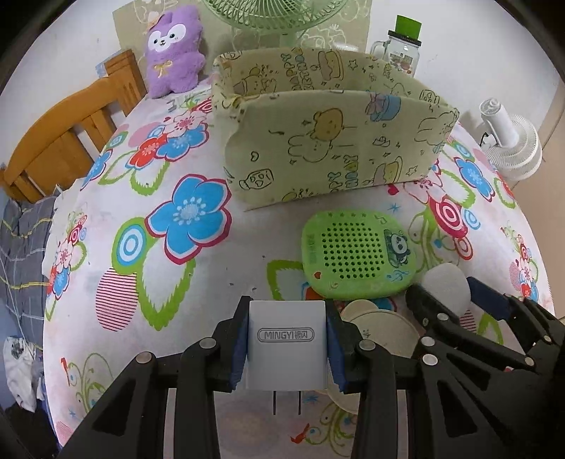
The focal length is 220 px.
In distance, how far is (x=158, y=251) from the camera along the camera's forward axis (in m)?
0.16

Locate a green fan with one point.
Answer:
(278,17)

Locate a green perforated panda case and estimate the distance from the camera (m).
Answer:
(357, 255), 0.151 m

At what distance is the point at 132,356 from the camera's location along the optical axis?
12.1 centimetres

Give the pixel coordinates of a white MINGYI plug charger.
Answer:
(286, 344)

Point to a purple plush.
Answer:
(173, 49)

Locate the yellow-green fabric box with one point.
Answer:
(328, 151)

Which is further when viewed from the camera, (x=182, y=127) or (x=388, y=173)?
(x=182, y=127)

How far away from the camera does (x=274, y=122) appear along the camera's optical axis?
4.06 inches

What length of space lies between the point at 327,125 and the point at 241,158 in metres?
0.06

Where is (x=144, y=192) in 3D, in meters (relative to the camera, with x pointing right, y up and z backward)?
(-0.151, 0.059, -0.193)

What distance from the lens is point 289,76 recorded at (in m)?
0.19

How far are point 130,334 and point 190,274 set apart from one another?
0.241ft

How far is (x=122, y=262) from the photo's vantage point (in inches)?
6.18

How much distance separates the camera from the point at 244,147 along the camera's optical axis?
0.374 ft

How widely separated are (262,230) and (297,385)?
0.383 ft

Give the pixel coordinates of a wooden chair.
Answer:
(67, 130)

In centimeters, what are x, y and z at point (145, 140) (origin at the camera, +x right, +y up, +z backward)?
(-20.6, 15.7, -24.3)

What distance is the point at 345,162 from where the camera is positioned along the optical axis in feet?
0.48

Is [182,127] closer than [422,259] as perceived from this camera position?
No

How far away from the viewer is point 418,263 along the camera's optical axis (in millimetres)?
156

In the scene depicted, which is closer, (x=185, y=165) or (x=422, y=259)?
(x=422, y=259)

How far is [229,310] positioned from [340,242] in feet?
0.31
